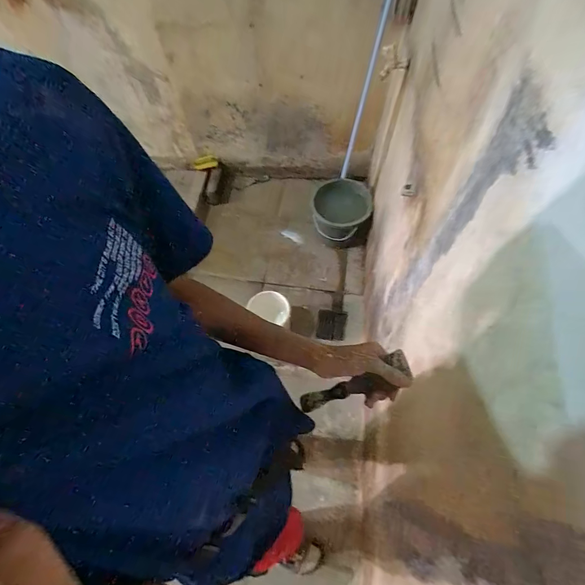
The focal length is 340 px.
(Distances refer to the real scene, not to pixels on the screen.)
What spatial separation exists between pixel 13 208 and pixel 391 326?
1.026m

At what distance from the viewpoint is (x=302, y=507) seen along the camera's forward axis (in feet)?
4.070

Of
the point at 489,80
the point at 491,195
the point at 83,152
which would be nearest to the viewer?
the point at 83,152

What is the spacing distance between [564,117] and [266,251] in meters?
1.569

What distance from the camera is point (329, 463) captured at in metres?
1.298

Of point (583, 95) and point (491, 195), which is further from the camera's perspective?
point (491, 195)

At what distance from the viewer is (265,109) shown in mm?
1718

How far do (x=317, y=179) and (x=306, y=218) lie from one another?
9.43 inches

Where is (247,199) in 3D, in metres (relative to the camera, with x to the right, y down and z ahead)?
(-0.248, -0.518, 1.923)

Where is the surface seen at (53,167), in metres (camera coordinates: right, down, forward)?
(-0.182, -0.095, 0.263)

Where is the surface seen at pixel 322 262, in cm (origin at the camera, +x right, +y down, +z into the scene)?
(15.7, -15.7, 175.9)

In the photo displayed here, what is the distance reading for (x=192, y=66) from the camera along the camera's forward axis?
157.8cm

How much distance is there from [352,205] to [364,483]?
1190 millimetres

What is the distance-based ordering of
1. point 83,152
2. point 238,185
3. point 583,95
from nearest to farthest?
point 83,152 → point 583,95 → point 238,185

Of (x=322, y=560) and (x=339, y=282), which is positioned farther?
(x=339, y=282)

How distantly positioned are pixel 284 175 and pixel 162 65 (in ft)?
2.413

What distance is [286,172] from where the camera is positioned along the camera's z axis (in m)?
1.869

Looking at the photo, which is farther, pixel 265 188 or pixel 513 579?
pixel 265 188

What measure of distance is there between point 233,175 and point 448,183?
1427 millimetres

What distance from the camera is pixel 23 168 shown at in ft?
0.845

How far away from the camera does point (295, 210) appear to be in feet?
6.012

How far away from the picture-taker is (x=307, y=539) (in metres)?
1.175

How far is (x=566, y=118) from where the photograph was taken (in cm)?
37.0
